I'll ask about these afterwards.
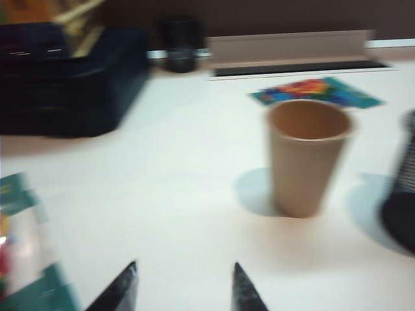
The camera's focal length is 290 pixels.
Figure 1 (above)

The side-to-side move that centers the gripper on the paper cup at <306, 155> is 81 mm right.
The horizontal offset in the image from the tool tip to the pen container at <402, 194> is 165 mm right.
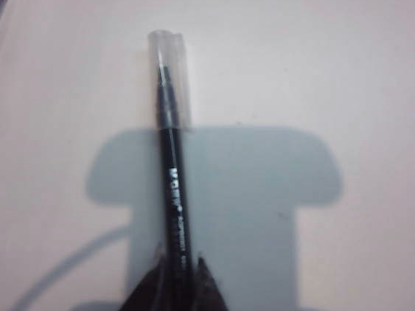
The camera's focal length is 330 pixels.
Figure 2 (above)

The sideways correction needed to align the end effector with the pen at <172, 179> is 4 mm left.
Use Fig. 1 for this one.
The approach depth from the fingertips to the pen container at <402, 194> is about 136 mm.
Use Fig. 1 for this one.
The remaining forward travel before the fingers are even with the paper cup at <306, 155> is 137 mm.
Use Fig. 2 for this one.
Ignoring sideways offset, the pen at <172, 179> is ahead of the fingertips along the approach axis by 24 mm.
